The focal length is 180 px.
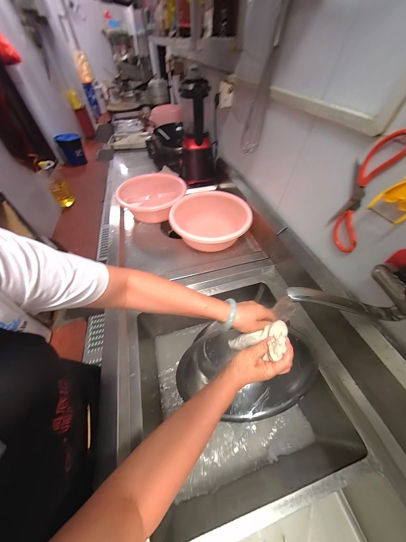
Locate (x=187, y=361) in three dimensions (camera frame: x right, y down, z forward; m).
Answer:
(-0.038, 0.226, 0.440)

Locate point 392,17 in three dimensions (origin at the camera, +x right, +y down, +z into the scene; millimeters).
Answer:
(370, -494, 343)

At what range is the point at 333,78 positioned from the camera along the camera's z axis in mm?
425

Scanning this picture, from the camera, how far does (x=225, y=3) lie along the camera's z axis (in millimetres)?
691

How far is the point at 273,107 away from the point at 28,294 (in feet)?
2.690

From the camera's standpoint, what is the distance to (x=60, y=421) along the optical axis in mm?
248

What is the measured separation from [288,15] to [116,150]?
4.943 feet

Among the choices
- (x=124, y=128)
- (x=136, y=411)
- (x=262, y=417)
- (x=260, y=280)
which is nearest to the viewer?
(x=136, y=411)

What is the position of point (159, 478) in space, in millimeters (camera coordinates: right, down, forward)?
(-60, 289, 245)

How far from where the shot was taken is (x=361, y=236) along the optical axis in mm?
423

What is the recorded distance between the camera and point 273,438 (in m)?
0.589

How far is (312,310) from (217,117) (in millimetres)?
1027

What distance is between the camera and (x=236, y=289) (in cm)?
67.1

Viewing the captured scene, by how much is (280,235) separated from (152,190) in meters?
0.775

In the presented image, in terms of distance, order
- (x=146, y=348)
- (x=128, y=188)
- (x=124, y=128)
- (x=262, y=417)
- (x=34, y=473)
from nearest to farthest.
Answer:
(x=34, y=473), (x=262, y=417), (x=146, y=348), (x=128, y=188), (x=124, y=128)

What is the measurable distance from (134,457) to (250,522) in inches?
11.61

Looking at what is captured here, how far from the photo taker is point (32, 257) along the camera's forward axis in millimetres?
210

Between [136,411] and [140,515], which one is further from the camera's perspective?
[136,411]

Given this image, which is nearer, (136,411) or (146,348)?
(136,411)

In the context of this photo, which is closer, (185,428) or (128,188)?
(185,428)

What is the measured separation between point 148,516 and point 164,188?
1124 millimetres

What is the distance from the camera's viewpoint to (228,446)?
0.586 meters

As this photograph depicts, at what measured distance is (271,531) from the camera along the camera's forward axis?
48.5 centimetres
